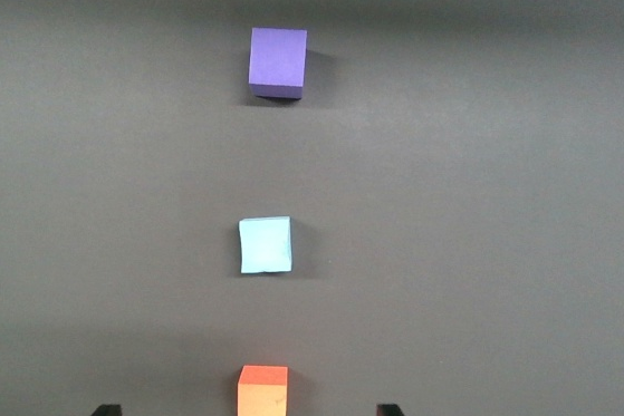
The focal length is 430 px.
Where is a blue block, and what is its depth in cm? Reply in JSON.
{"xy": [267, 244], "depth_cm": 54.4}
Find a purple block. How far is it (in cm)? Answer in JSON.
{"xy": [278, 61], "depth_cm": 47.8}
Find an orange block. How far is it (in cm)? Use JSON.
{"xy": [264, 398], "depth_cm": 54.3}
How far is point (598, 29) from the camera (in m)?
0.508
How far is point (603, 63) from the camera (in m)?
0.512
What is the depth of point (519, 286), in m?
0.557
